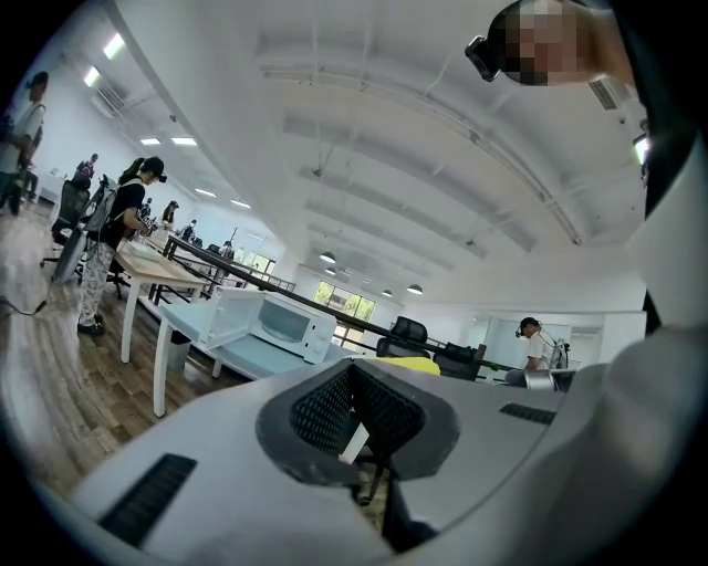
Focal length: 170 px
(1) Compute the depth of pixel [466, 189] in camera coordinates. [m]
Solution: roughly 2.54 m
(2) I'm wondering how far pixel [240, 313] is from pixel [474, 189]. [m]
Solution: roughly 3.73 m
(3) Check whether the distance from the camera to pixel [366, 259] is below 3 m.
Solution: no
(4) Which sits further from the lens, pixel [300, 327] or pixel [387, 271]?
Solution: pixel [387, 271]
(5) Compare the depth of pixel [474, 189] and pixel [240, 313]. Which is farther?
Solution: pixel [474, 189]
(6) the depth at pixel [376, 165]? [m]
Solution: roughly 2.98 m
